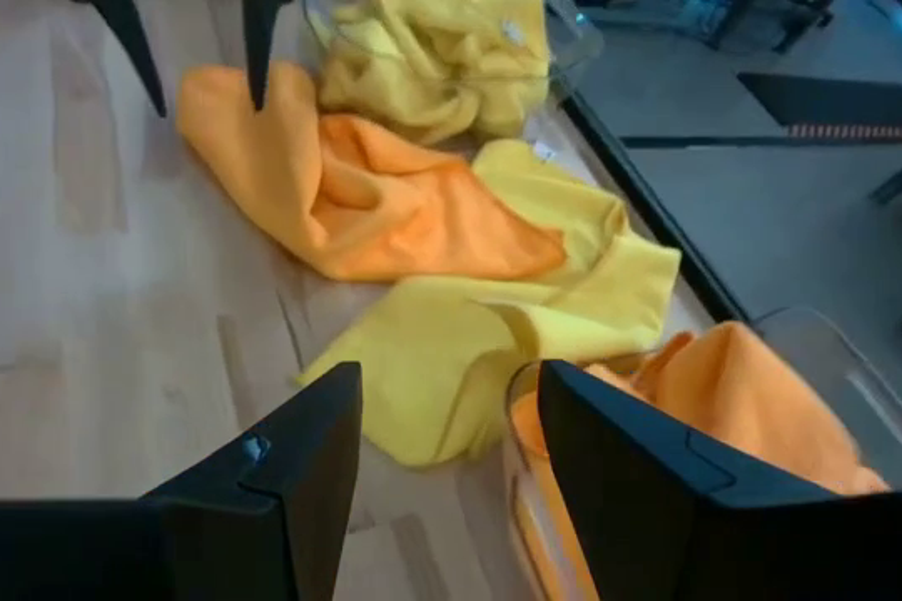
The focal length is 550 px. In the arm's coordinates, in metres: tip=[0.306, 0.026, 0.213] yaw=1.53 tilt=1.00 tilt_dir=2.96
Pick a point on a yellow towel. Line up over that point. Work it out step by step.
Yellow towel: at (443, 339)
Spot straight below the gripper: (344, 571)
Error right in the picture ≈ 0.059 m
Error up in the picture ≈ 0.151 m
Picture right, in the arm's axes = (cos(yaw), sin(yaw)) = (cos(1.53), sin(1.53)) = (0.041, 0.999)
Picture up, in the arm's axes = (-sin(yaw), cos(yaw)) = (-0.999, 0.041)
Move = error right · picture right + error up · picture up = 0.059 · (0.041, 0.999) + 0.151 · (-0.999, 0.041) = (-0.148, 0.065) m
New position = tip + move = (0.306, 0.026) + (-0.148, 0.065) = (0.158, 0.091) m
Length of the move = √((-0.148)² + 0.065²) = 0.162 m
Lined up before moving (within 0.02 m)? 0.162 ≥ 0.02, so no
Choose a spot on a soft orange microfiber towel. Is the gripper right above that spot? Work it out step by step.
Soft orange microfiber towel: at (376, 206)
Spot straight below the gripper: (344, 571)
Error right in the picture ≈ 0.002 m
Error up in the picture ≈ 0.226 m
Picture right, in the arm's axes = (cos(yaw), sin(yaw)) = (cos(1.53), sin(1.53)) = (0.041, 0.999)
Picture up, in the arm's axes = (-sin(yaw), cos(yaw)) = (-0.999, 0.041)
Move = error right · picture right + error up · picture up = 0.002 · (0.041, 0.999) + 0.226 · (-0.999, 0.041) = (-0.226, 0.011) m
New position = tip + move = (0.306, 0.026) + (-0.226, 0.011) = (0.080, 0.037) m
Length of the move = √((-0.226)² + 0.011²) = 0.226 m
Lined up (within 0.02 m)? 0.226 ≥ 0.02, so no
